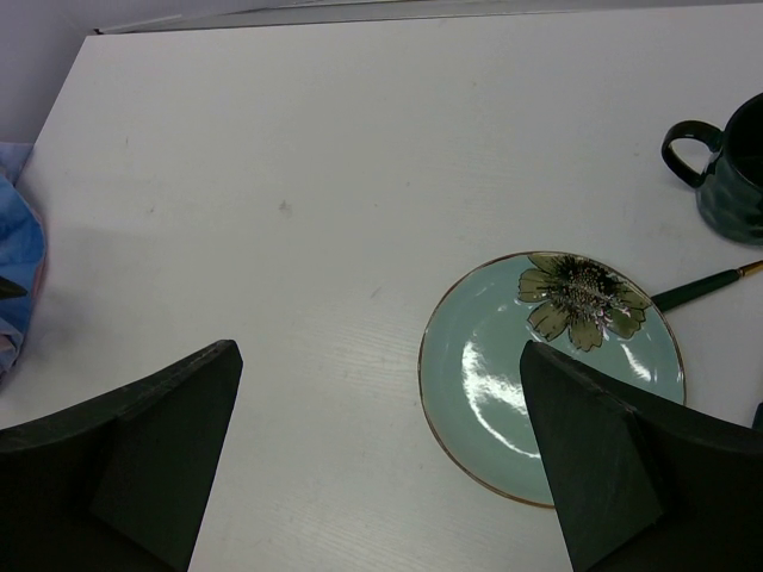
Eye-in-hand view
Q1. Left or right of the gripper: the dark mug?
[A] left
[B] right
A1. [B]

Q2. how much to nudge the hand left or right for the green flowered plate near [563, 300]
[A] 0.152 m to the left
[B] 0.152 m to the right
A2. [B]

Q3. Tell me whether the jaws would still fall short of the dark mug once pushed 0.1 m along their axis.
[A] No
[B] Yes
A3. [B]

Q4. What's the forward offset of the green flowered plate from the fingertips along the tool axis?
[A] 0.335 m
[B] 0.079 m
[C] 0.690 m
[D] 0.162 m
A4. [D]

